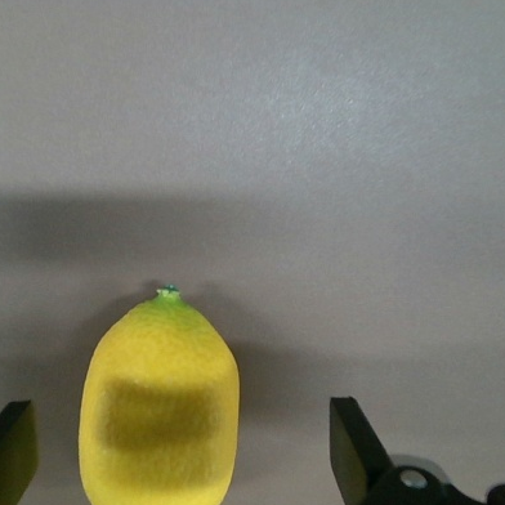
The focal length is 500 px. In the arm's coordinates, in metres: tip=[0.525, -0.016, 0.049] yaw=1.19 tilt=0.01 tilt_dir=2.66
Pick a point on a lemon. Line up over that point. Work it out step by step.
Lemon: at (159, 416)
Going straight down, the gripper lands at: (184, 401)
Gap right in the picture ≈ -0.008 m
Gap up in the picture ≈ -0.004 m
Picture right, in the arm's axes = (cos(yaw), sin(yaw)) = (cos(1.19), sin(1.19)) = (0.372, 0.928)
Picture up, in the arm's axes = (-sin(yaw), cos(yaw)) = (-0.928, 0.372)
Move = gap right × picture right + gap up × picture up = -0.008 × (0.372, 0.928) + (-0.004) × (-0.928, 0.372) = (0.001, -0.009) m
Target = tip + move = (0.525, -0.016) + (0.001, -0.009) = (0.526, -0.025) m
Distance to move = √(0.001² + (-0.009)²) = 0.009 m
Lined up before moving (within 0.02 m)? 0.009 < 0.02, so yes
